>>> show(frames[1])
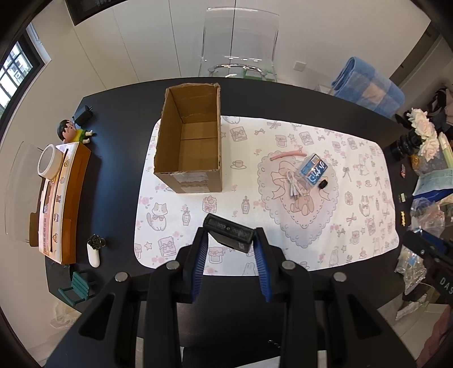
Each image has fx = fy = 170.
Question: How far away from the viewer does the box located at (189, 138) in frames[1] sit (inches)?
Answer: About 16.0 inches

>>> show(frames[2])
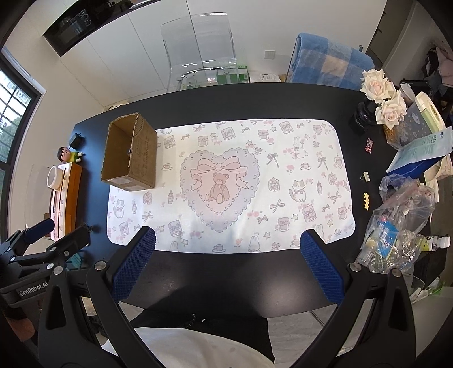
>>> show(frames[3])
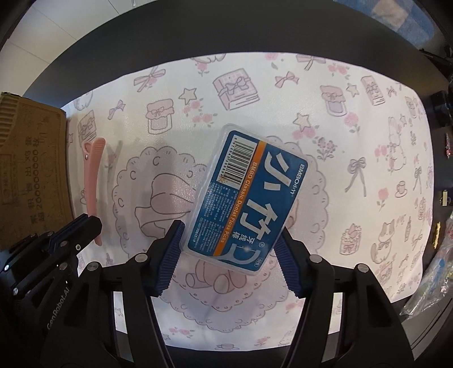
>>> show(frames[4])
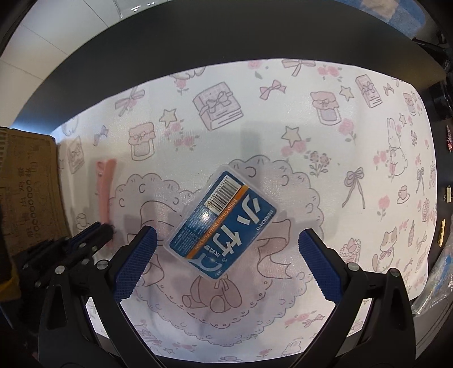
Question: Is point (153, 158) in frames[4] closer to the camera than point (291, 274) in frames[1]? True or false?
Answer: False

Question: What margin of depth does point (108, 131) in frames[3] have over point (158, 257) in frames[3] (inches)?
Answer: About 2.3 inches

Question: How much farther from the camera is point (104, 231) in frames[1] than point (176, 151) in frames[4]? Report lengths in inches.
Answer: 7.5 inches

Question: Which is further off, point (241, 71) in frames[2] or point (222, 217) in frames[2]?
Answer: Point (241, 71) in frames[2]

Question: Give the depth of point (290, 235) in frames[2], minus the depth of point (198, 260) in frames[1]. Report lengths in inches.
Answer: 13.2 inches

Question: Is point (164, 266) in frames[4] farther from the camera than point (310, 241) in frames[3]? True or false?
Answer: True

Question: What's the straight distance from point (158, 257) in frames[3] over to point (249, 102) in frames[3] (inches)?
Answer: About 5.0 inches

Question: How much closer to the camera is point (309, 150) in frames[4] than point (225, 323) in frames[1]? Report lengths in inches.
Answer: 6.4 inches

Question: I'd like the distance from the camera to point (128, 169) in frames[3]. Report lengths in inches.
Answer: About 5.5 inches

